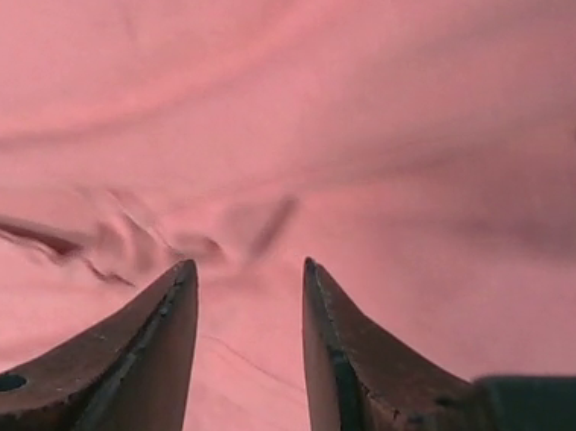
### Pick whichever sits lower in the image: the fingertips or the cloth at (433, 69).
the fingertips

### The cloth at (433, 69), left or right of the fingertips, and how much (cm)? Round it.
right 5 centimeters

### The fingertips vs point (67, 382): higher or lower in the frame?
higher

